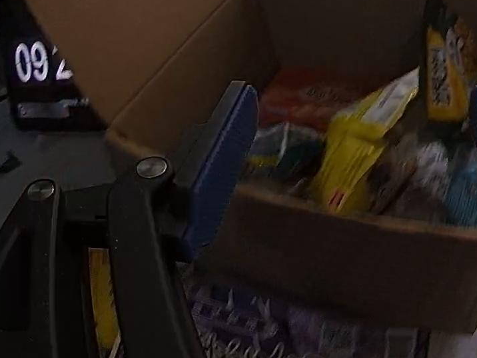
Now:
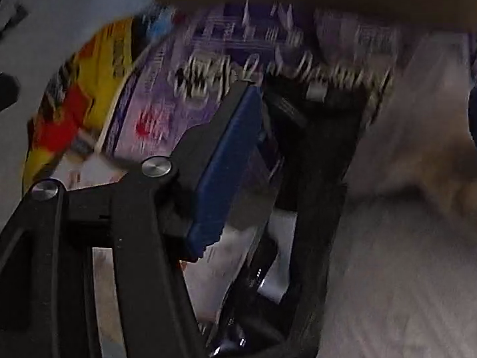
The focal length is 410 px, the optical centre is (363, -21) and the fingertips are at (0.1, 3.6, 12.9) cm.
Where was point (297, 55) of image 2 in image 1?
[271, 343]
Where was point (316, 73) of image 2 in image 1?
out of view
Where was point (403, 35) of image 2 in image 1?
[361, 330]
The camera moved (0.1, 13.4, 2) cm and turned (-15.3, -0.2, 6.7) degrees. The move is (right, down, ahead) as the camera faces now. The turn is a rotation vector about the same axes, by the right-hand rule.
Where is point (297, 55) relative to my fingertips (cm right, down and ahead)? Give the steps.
In image 1: (271, 343)
Lens distortion: too large to triangulate
Depth ≈ 19.9 cm
Right of the camera = (x - centre x) * depth / focal length = (297 - 363) * 19.9 / 410 = -3.2 cm
Down from the camera = (y - centre y) * depth / focal length = (55 - (-21)) * 19.9 / 410 = 3.7 cm
Offset = (right, down, depth) - fingertips = (-3.2, 3.7, 19.9) - (0.1, 3.6, 12.9) = (-3.3, 0.1, 7.0) cm
Between the fingers? no
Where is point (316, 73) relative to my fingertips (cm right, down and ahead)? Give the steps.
In image 1: out of view, so can't triangulate
Depth ≈ 19.2 cm
Right of the camera = (x - centre x) * depth / focal length = (316 - 363) * 19.2 / 410 = -2.2 cm
Down from the camera = (y - centre y) * depth / focal length = (73 - (-21)) * 19.2 / 410 = 4.4 cm
Offset = (right, down, depth) - fingertips = (-2.2, 4.4, 19.2) - (0.1, 3.6, 12.9) = (-2.3, 0.8, 6.3) cm
Between the fingers? no
